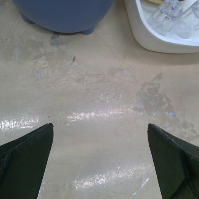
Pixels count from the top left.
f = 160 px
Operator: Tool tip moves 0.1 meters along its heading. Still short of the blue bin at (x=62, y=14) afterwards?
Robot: yes
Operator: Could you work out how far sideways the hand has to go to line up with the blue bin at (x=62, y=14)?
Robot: left: 64 millimeters
